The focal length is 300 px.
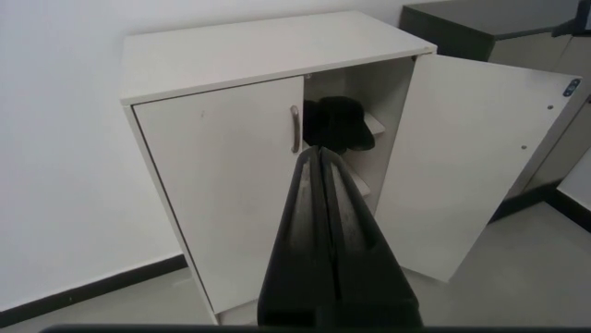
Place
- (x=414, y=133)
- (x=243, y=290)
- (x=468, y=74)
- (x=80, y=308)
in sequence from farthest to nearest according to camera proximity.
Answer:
(x=80, y=308) → (x=243, y=290) → (x=414, y=133) → (x=468, y=74)

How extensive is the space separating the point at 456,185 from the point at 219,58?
61.0 cm

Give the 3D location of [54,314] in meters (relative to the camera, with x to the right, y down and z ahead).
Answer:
(-0.810, 0.485, 1.021)

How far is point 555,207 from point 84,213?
1.981 m

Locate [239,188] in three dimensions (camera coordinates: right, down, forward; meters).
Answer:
(-0.108, 0.034, 0.598)

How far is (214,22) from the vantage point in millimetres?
695

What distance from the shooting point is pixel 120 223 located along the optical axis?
929 mm

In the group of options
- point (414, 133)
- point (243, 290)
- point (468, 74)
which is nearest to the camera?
point (468, 74)

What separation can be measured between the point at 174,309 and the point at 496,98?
111.4cm

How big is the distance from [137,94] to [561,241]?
1.720 metres

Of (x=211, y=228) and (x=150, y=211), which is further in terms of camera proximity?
(x=150, y=211)

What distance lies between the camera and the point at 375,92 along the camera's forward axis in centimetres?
78.5

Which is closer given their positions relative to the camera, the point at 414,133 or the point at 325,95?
the point at 414,133

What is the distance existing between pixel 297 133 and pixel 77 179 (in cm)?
62.9

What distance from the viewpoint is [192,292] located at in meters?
1.080

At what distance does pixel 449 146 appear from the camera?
2.246 feet

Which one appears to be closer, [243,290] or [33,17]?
[33,17]

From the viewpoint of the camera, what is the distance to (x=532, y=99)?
0.557 metres

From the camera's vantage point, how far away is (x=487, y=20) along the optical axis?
2.416 ft

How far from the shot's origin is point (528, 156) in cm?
62.7

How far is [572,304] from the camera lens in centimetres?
115.1

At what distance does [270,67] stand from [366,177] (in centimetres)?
53.9

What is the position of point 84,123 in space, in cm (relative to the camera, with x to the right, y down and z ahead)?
(-49.8, -11.2, 71.8)
